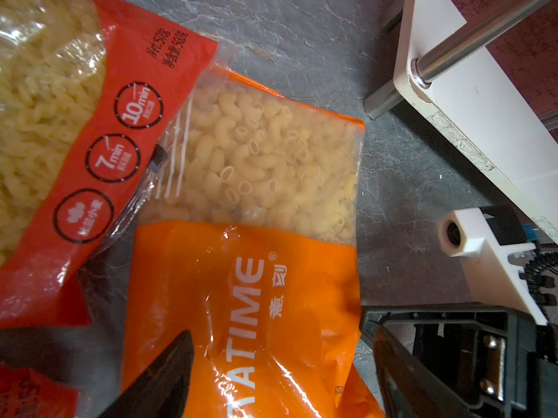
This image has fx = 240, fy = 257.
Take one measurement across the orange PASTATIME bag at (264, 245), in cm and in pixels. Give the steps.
Actual size ≈ 15.2 cm
Opposite edges: (134, 245), (354, 245)
Apparent size = 354 - 134 = 220 px
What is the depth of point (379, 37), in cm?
33.7
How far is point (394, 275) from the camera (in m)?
0.257
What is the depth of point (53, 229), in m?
0.099
